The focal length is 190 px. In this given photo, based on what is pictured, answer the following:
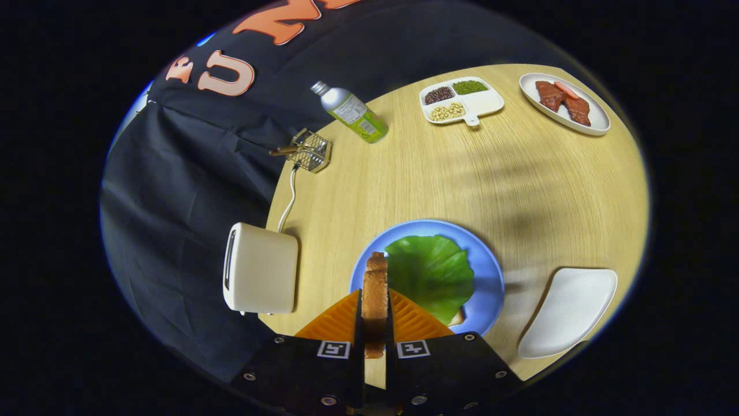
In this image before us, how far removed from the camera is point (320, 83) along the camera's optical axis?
9.82 inches

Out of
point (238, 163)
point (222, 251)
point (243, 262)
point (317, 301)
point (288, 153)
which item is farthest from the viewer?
point (238, 163)

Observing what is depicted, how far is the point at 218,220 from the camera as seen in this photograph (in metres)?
0.70

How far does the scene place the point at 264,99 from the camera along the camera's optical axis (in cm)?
55.0

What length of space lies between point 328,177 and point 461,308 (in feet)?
1.43

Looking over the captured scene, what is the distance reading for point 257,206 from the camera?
91.1cm

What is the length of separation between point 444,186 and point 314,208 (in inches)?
12.50

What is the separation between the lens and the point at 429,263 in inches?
8.39

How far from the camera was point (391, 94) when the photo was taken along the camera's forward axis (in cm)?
44.8

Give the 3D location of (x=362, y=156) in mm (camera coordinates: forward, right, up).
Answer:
(411, -28, 155)

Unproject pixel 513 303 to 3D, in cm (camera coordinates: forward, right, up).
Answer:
(15.5, 16.3, -11.9)

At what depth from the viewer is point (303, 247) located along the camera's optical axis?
1.402 ft

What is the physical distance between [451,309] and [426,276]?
56mm

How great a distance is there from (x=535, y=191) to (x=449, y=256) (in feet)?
0.50

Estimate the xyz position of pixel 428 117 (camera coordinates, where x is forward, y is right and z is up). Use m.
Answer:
(0.309, 0.103, 0.216)

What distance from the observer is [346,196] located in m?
0.39

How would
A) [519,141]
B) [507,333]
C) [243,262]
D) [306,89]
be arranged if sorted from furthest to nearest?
[306,89] → [243,262] → [519,141] → [507,333]

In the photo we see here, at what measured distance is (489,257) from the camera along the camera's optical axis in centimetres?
16.7

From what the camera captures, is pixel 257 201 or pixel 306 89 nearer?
pixel 306 89

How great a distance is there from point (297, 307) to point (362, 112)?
509 mm

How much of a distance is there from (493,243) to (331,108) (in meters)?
0.36

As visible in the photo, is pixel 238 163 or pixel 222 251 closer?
pixel 222 251

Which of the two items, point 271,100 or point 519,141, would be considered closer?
point 519,141
